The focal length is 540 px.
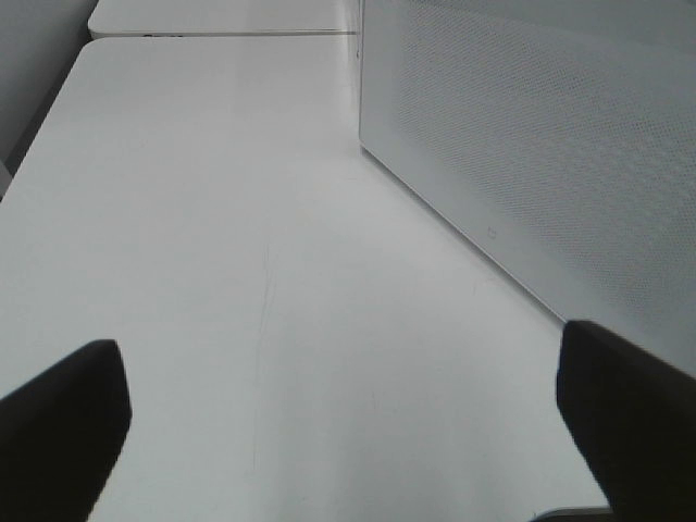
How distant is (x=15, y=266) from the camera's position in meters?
0.453

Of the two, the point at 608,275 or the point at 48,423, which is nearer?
the point at 48,423

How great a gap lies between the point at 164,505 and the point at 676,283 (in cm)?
33.0

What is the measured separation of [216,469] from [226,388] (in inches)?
2.12

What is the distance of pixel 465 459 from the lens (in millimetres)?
346

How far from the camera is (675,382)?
90 mm

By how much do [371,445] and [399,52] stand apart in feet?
0.967

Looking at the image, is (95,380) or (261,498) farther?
(261,498)

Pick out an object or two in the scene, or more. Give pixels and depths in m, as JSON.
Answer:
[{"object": "microwave door", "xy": [544, 143], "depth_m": 0.346}]

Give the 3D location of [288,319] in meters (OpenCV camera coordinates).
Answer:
(-0.044, 0.063, 0.416)

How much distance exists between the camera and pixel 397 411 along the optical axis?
14.45 inches

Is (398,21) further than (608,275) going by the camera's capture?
Yes

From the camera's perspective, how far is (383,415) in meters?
0.365

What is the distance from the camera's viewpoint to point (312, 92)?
609mm

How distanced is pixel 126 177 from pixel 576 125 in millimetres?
403

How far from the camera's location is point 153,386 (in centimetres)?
38.1

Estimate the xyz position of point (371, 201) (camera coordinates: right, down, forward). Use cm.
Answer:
(2.3, -3.3, 49.6)

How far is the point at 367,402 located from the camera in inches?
14.62
